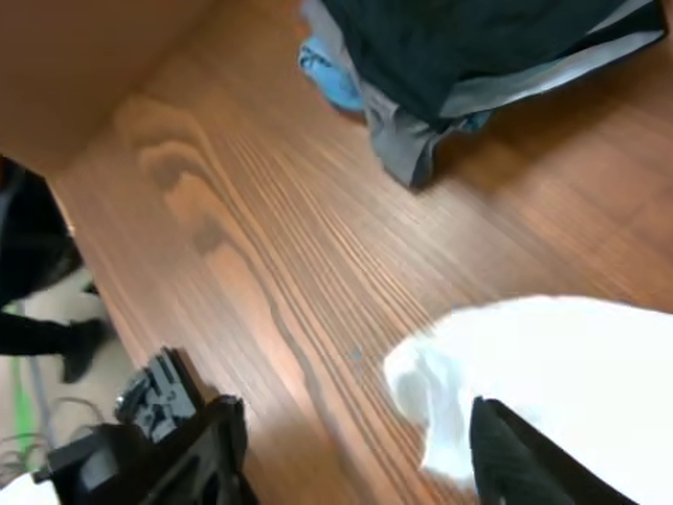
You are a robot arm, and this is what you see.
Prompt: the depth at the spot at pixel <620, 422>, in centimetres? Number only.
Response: 32.3

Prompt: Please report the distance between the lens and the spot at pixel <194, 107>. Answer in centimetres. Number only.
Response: 62.5

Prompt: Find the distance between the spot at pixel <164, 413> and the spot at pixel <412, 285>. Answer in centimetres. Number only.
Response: 27.4

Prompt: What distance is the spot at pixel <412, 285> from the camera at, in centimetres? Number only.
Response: 42.2

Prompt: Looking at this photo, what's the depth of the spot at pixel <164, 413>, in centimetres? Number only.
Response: 45.5

